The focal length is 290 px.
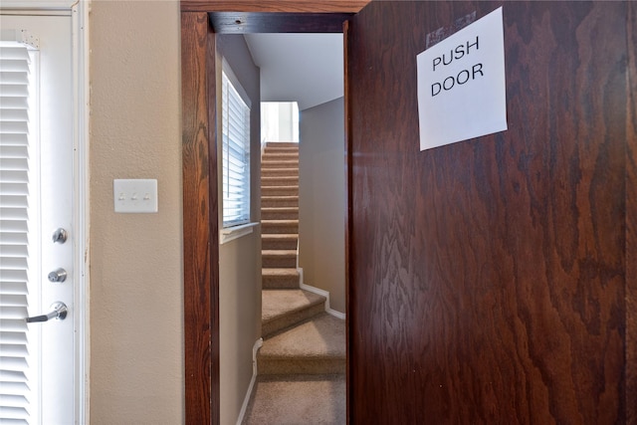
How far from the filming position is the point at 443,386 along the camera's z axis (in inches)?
30.7

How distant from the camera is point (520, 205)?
0.63 metres

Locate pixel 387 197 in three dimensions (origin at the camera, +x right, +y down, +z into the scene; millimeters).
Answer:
(222, -48, 946)

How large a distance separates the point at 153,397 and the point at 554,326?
4.02 ft

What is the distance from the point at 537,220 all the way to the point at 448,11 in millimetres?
569

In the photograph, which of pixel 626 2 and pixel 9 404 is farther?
pixel 9 404

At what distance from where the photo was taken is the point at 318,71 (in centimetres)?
244

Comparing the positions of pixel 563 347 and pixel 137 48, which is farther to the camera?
pixel 137 48

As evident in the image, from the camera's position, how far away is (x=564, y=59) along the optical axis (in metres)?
0.56

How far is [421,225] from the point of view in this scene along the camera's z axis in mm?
838

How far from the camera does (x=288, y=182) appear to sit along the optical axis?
178 inches

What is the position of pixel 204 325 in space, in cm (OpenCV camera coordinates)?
(-41, 40, 105)

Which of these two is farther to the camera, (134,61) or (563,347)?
(134,61)

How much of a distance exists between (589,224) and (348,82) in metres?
0.86

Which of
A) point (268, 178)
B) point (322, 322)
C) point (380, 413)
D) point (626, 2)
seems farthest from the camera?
point (268, 178)

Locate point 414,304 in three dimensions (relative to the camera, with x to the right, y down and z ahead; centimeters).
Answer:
(28, 27, 86)

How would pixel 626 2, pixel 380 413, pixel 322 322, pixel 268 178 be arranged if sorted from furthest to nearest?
1. pixel 268 178
2. pixel 322 322
3. pixel 380 413
4. pixel 626 2

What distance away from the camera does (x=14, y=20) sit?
0.98 metres

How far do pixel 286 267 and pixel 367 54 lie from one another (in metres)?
2.82

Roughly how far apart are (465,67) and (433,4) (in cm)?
22

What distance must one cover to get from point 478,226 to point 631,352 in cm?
32

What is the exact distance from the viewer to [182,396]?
1.05 metres

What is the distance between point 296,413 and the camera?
186 centimetres
